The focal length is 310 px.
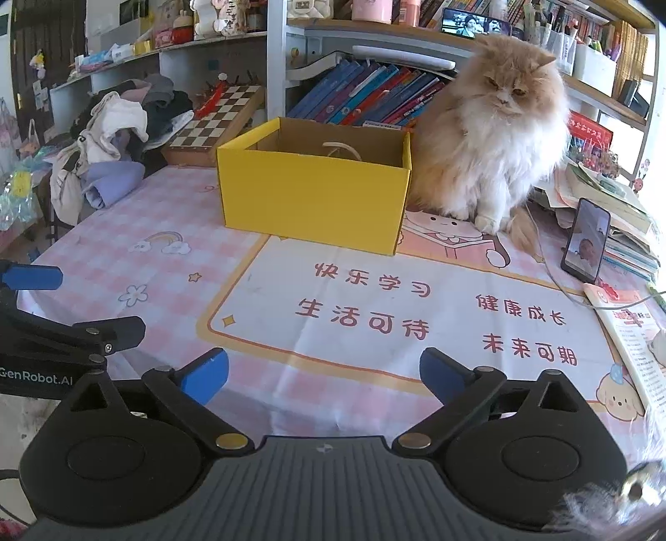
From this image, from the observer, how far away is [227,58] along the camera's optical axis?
839 mm

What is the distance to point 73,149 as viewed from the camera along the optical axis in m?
0.569

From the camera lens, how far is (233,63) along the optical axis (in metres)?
0.846

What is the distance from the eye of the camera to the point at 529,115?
0.971 ft

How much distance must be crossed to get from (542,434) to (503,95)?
0.421 metres

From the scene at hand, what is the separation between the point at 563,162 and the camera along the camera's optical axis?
18.97 inches

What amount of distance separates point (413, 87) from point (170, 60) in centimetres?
72.3

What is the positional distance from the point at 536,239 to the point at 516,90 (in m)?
0.249

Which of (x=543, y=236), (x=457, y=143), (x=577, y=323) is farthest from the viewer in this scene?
(x=543, y=236)

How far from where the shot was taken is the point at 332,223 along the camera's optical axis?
37.7cm

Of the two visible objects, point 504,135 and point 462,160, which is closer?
point 504,135

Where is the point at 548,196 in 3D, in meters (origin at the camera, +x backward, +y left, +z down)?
(-0.447, -0.414, -0.149)

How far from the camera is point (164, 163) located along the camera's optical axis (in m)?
0.617

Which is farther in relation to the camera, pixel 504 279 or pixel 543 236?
pixel 543 236

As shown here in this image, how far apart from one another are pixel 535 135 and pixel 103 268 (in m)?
0.601

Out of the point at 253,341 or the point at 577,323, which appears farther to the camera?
the point at 577,323

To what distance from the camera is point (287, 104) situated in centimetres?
70.3

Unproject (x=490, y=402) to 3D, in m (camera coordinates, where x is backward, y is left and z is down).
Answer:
(-0.070, -0.045, 0.034)

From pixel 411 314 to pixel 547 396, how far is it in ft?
0.802

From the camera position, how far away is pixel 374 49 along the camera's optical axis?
484mm

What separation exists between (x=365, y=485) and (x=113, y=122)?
0.711 meters

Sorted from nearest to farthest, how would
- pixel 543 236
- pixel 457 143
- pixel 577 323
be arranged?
pixel 577 323
pixel 457 143
pixel 543 236

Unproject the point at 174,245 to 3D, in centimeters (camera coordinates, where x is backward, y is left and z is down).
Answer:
(-38.7, 20.2, -4.4)
